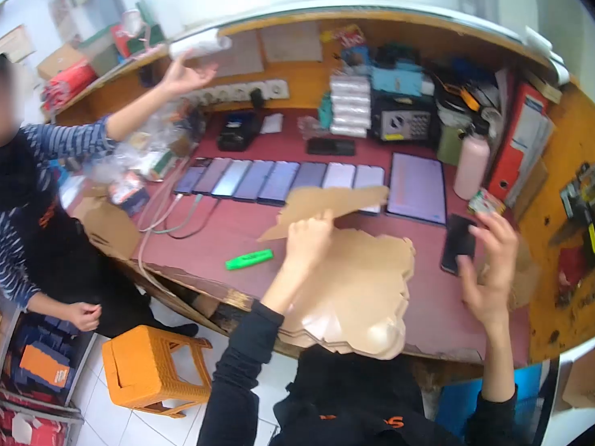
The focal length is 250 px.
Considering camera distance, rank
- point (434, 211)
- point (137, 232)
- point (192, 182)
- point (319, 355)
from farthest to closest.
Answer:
point (192, 182) → point (137, 232) → point (434, 211) → point (319, 355)

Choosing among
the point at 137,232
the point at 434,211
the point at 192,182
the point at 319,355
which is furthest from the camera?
the point at 192,182

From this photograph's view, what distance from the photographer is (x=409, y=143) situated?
2.312ft

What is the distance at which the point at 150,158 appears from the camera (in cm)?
75.3

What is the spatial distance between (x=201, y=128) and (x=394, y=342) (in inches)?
39.90

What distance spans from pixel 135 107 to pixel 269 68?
583 mm

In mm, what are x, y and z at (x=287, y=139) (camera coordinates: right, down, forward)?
(-31, -281, 803)

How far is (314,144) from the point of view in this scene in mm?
761

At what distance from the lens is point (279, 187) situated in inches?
25.68

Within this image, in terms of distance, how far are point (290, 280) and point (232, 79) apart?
0.887 metres

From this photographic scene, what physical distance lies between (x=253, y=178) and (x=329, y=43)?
521mm

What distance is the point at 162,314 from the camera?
1.213m

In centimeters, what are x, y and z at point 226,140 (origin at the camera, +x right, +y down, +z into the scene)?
(-23.2, -27.8, 77.8)

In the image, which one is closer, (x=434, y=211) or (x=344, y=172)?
(x=434, y=211)

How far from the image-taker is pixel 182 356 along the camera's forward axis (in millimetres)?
1053

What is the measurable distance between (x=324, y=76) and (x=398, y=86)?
30.0 cm

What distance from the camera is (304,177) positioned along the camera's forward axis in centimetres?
66.6

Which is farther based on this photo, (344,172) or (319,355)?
(344,172)

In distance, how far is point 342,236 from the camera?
495 millimetres

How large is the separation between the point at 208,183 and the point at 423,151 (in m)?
0.669

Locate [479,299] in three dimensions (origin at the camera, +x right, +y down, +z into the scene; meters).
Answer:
(0.212, 0.084, 0.220)

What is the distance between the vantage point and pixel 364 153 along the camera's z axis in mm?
705
